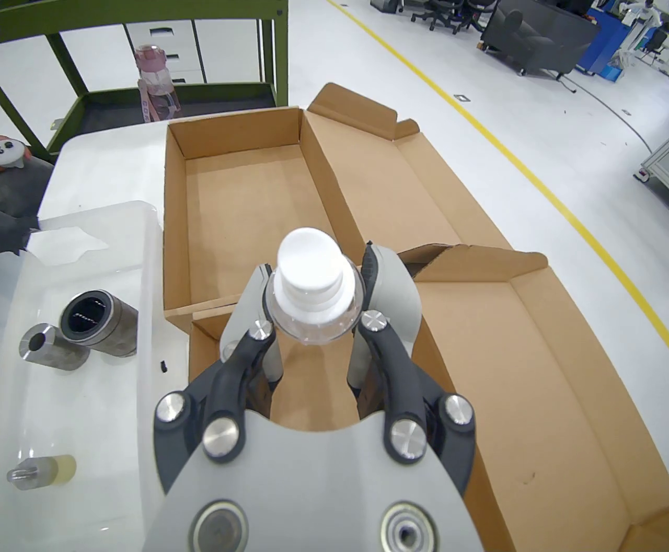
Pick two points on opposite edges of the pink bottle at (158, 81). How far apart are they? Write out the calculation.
Real span: about 9.2 cm
Opposite edges: (138, 85), (171, 79)
Span in pixels = sqrt((171 - 138)^2 + (85 - 79)^2) = 34 px
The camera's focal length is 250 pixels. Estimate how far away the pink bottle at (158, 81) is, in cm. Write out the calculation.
Distance = focal length * real span / span in pixels = 250 * 9.2 / 34 = 67.6 cm
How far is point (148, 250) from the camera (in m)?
0.225
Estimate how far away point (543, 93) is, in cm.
214.5
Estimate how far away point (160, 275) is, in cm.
23.1
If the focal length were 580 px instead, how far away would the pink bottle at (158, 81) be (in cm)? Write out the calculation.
Distance = focal length * real span / span in pixels = 580 * 9.2 / 34 = 156.9 cm
